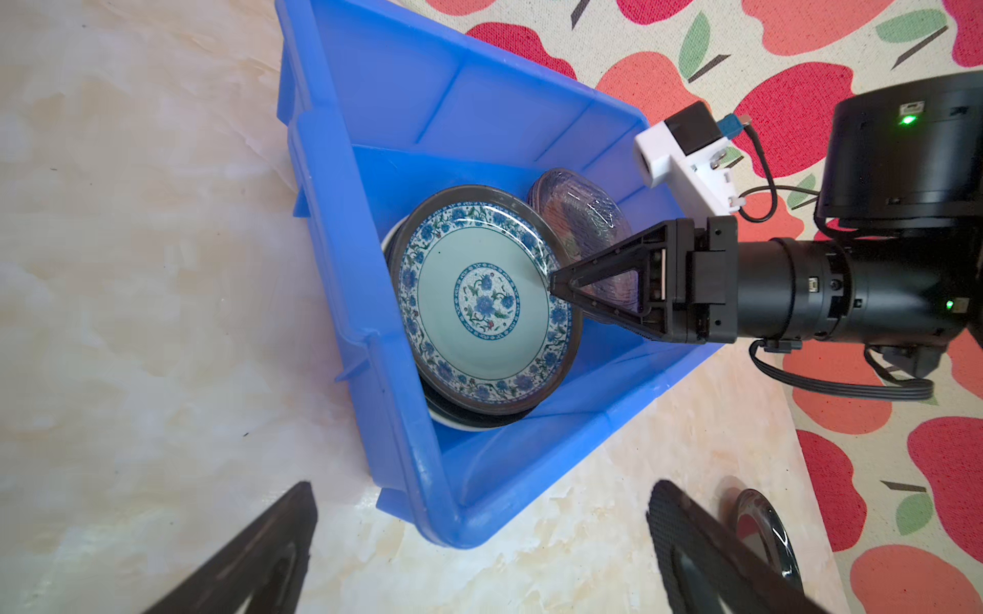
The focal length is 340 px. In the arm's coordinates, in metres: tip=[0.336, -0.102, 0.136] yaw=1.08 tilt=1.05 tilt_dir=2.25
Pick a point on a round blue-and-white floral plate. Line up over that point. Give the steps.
Round blue-and-white floral plate: pixel (476, 254)
Going straight down, the gripper lands at: (432, 496)
Gap right in the picture ≈ 0.056 m
Gap up in the picture ≈ 0.145 m
Picture right, in the arm's axes = (cos(yaw), sin(yaw)) = (cos(1.08), sin(1.08)) = (0.471, 0.882)
Picture up, in the arm's axes = (-sin(yaw), cos(yaw)) = (-0.882, 0.471)
Move = gap right × picture right + gap up × picture up = 0.056 × (0.471, 0.882) + 0.145 × (-0.882, 0.471) = (-0.102, 0.118) m
New position = tip + move = (0.336, -0.102) + (-0.102, 0.118) = (0.234, 0.016) m
Distance to move = √((-0.102)² + 0.118²) = 0.156 m
Lined up before the move (within 0.02 m)? 0.156 ≥ 0.02, so no
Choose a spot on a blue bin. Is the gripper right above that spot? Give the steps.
Blue bin: pixel (414, 111)
Going straight down, the gripper lands at: (432, 496)
Gap right in the picture ≈ -0.006 m
Gap up in the picture ≈ 0.227 m
Picture right, in the arm's axes = (cos(yaw), sin(yaw)) = (cos(1.08), sin(1.08)) = (0.471, 0.882)
Picture up, in the arm's axes = (-sin(yaw), cos(yaw)) = (-0.882, 0.471)
Move = gap right × picture right + gap up × picture up = -0.006 × (0.471, 0.882) + 0.227 × (-0.882, 0.471) = (-0.203, 0.102) m
New position = tip + move = (0.336, -0.102) + (-0.203, 0.102) = (0.133, 0.000) m
Distance to move = √((-0.203)² + 0.102²) = 0.227 m
Lined up (within 0.02 m)? 0.227 ≥ 0.02, so no
